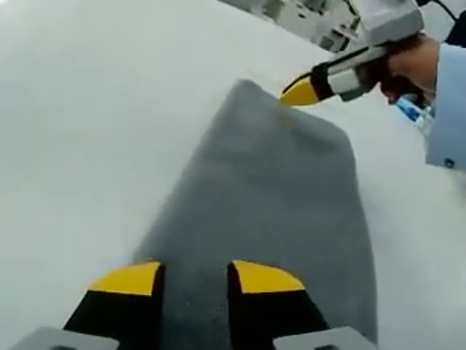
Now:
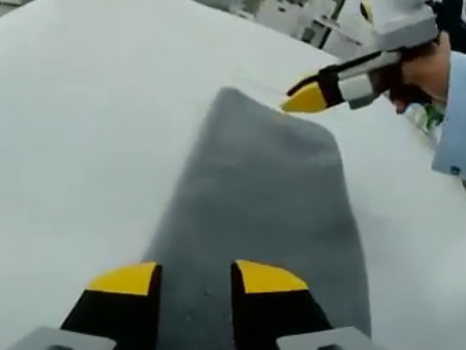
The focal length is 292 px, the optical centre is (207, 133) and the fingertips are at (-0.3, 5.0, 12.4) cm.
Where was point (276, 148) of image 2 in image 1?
[289, 144]
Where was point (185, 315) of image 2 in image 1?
[184, 300]
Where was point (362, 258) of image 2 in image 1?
[370, 255]
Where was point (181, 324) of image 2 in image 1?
[181, 311]
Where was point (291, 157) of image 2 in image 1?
[304, 153]
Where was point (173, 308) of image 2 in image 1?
[173, 292]
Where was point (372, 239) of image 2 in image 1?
[380, 238]
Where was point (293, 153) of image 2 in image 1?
[307, 149]
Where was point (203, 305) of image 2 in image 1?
[204, 289]
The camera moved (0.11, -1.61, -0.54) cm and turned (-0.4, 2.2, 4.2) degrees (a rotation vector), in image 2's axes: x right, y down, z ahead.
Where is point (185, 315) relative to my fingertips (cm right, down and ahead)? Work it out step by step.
In image 1: (184, 300)
Lens distortion: too large to triangulate
Depth by eye ≈ 16.1 cm
Right of the camera ≈ -1.4 cm
Down from the camera ≈ 11.6 cm
From the fingertips = (right, down, depth) − fingertips = (-1.4, 11.6, 16.1) − (-0.3, 5.0, 12.4) = (-1.1, 6.6, 3.7) cm
Between the fingers? no
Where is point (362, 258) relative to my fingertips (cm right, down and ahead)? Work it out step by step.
In image 1: (370, 255)
Lens distortion: too large to triangulate
Depth by eye ≈ 25.2 cm
Right of the camera ≈ 16.1 cm
Down from the camera ≈ 13.0 cm
From the fingertips = (right, down, depth) − fingertips = (16.1, 13.0, 25.2) − (-0.3, 5.0, 12.4) = (16.4, 8.0, 12.8) cm
Between the fingers? no
